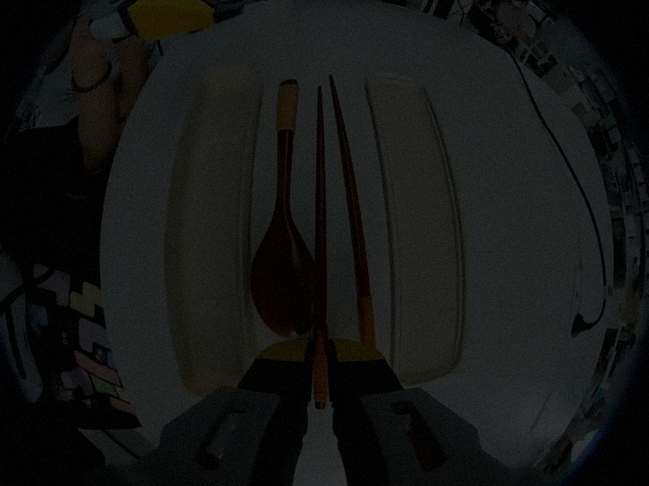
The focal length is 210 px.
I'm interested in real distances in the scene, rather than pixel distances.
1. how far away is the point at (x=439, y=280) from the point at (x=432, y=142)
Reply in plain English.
I get 101 millimeters.
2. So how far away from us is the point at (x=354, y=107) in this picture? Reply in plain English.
That's 136 millimeters.
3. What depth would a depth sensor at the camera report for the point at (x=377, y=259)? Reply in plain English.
The depth is 126 millimeters.
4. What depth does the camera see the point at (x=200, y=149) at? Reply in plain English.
Somewhere near 129 millimeters.
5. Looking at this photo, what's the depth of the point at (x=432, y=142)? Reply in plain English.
Roughly 134 millimeters from the viewpoint.
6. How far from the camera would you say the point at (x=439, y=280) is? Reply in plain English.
It's about 124 millimeters away.
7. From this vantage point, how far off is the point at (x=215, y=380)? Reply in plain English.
It's about 111 millimeters away.
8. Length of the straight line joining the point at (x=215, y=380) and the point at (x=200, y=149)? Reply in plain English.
About 164 millimeters, straight-line.
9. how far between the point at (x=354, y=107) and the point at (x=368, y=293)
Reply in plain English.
Close to 130 millimeters.
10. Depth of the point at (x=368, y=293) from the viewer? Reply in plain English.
Depth: 121 millimeters.
